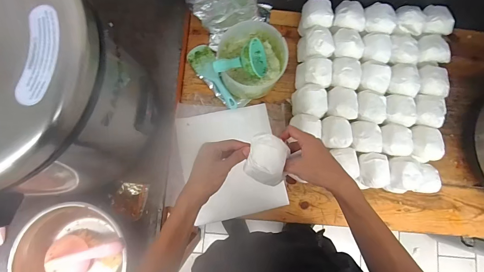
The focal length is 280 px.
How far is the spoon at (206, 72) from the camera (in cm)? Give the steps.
Opposite edges: (194, 47), (236, 108)
True size across the line of sight ~ 19.7 cm
Size in pixels = sqrt((236 - 194)**2 + (108 - 47)**2) = 74 px
Distance from the camera = focal length * true size / size in pixels = 280 * 19.7 / 74 = 74.5 cm
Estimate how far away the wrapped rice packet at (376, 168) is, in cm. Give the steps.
Opposite edges: (374, 152), (374, 188)
True size across the line of sight ~ 8.6 cm
Size in pixels = 188 - 152 = 36 px
Distance from the camera = focal length * true size / size in pixels = 280 * 8.6 / 36 = 66.9 cm
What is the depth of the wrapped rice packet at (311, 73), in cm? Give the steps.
Opposite edges: (295, 73), (332, 73)
True size across the line of sight ~ 9.4 cm
Size in pixels = 332 - 295 = 37 px
Distance from the camera = focal length * true size / size in pixels = 280 * 9.4 / 37 = 71.1 cm
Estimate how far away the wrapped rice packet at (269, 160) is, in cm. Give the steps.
Opposite edges: (273, 135), (259, 182)
True size across the line of sight ~ 8.5 cm
Size in pixels = sqrt((273 - 259)**2 + (182 - 135)**2) = 49 px
Distance from the camera = focal length * true size / size in pixels = 280 * 8.5 / 49 = 48.6 cm
